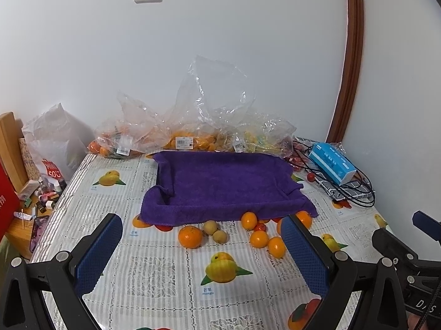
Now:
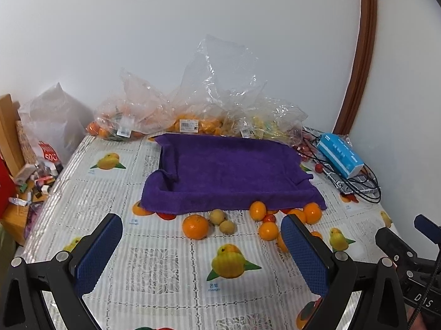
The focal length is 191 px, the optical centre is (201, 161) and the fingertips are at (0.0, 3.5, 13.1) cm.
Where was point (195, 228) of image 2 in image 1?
[189, 238]
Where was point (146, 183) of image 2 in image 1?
[144, 198]
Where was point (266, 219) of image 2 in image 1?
[257, 228]
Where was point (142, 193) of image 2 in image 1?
[141, 207]
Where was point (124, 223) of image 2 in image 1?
[125, 234]
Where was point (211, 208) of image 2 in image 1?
[204, 219]
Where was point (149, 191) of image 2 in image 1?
[147, 205]
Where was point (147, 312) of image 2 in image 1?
[146, 314]
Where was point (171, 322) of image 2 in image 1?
[168, 323]
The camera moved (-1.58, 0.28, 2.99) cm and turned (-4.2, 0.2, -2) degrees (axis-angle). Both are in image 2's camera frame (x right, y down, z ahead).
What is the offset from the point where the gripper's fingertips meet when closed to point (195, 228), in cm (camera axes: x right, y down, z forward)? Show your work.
In image 1: (189, 238)
Lens distortion: small
Without the rotation = (189, 238) rotated by (4.2, -0.2, 2) degrees = (186, 222)
Shift in x = 186 − 195 = -9 px, too small to triangulate
Estimated depth ≈ 28.0 cm
Right of the camera ≈ -1.0 cm
Down from the camera ≈ 10.3 cm
Offset = (right, down, depth) − fingertips = (-1.0, 10.3, 28.0) − (0.0, 3.5, 13.1) = (-1.0, 6.8, 14.9) cm
Would closing now pinch that exact spot? no
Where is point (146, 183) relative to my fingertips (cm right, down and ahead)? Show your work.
In image 1: (144, 198)
Lens distortion: small
Without the rotation = (144, 198) rotated by (4.2, -0.2, 2) degrees = (143, 182)
Shift in x = 143 − 146 = -3 px, too small to triangulate
Estimated depth ≈ 33.4 cm
Right of the camera ≈ -10.0 cm
Down from the camera ≈ 4.1 cm
Offset = (right, down, depth) − fingertips = (-10.0, 4.1, 33.4) − (0.0, 3.5, 13.1) = (-10.0, 0.6, 20.3) cm
Would closing now pinch that exact spot? no
